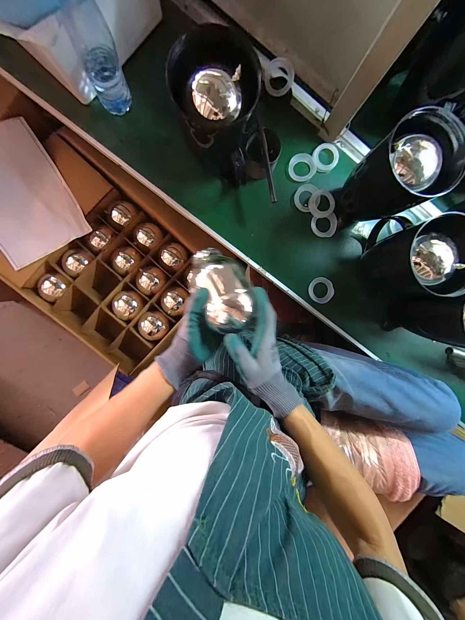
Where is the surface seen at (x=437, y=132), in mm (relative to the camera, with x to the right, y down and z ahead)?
(330, -286, 353)

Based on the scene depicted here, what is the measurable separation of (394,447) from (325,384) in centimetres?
22.0

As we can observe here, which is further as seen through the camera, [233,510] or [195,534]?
[233,510]

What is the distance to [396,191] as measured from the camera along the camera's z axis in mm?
394

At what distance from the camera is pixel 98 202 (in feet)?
2.265

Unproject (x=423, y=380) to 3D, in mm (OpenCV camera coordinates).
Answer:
(390, 144, 447)

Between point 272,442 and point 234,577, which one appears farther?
point 272,442

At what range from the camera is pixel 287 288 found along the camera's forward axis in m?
0.519

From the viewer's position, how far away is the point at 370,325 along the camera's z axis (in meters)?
0.569

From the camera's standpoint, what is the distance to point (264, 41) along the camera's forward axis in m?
0.454

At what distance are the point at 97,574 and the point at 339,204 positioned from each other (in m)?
0.615

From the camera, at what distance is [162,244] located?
2.403 ft

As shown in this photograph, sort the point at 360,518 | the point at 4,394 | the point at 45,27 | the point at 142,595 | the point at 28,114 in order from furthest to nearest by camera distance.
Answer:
1. the point at 4,394
2. the point at 28,114
3. the point at 45,27
4. the point at 360,518
5. the point at 142,595

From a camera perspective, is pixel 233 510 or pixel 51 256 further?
pixel 51 256

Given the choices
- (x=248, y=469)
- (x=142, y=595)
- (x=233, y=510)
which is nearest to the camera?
(x=142, y=595)

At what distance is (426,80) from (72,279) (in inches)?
39.06

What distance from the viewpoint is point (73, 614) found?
9.5 cm

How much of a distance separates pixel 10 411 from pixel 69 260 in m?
1.158

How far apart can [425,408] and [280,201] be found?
517 mm

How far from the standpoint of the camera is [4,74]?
462mm

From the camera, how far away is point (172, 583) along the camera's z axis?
0.111m

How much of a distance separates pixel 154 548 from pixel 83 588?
0.109 ft

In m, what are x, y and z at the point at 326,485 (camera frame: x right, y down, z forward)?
(0.134, 0.248, 0.311)
